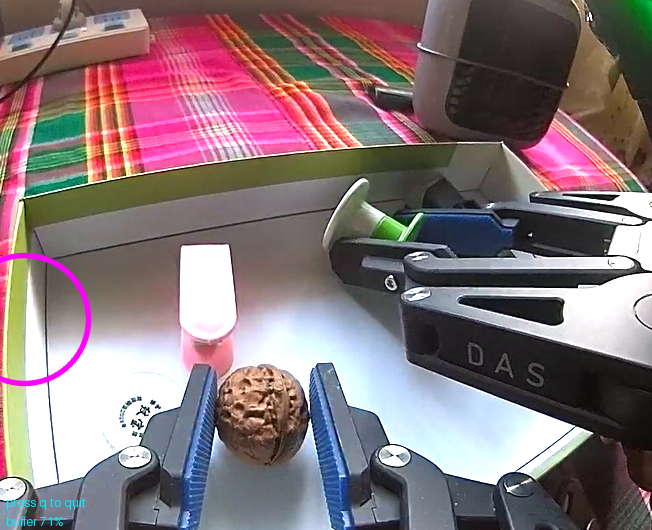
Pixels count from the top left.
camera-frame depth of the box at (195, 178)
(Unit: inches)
6.1
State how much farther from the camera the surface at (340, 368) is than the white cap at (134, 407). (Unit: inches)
1.7
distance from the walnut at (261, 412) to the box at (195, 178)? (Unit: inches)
3.7
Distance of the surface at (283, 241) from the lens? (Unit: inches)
7.1
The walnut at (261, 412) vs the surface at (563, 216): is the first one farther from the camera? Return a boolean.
False
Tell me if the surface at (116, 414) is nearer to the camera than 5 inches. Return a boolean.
True
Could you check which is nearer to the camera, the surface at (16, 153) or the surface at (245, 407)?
surface at (245, 407)
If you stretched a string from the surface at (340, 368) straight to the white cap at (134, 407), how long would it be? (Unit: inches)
2.9
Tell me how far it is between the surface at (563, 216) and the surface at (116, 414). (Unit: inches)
6.4
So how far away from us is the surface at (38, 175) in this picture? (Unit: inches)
7.1
